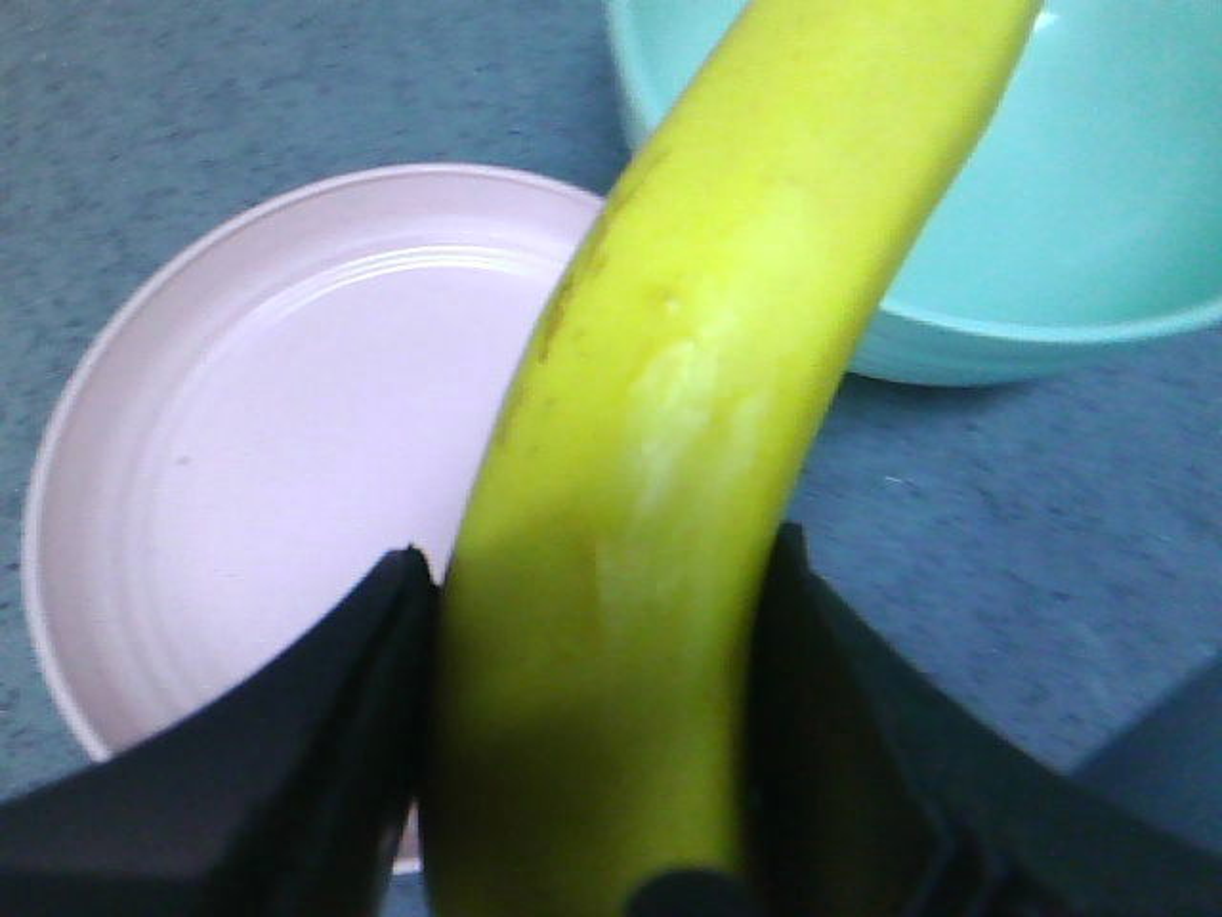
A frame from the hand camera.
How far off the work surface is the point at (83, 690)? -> 2.3 cm
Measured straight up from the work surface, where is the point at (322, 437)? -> 0.0 cm
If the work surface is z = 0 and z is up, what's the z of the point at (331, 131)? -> 0.0 cm
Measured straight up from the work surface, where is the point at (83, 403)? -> 2.5 cm
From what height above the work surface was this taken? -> 26.7 cm
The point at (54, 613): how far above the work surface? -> 2.3 cm
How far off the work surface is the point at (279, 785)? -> 18.9 cm
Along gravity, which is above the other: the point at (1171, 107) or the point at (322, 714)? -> the point at (322, 714)
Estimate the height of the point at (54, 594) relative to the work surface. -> 2.2 cm
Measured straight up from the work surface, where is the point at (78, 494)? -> 1.8 cm
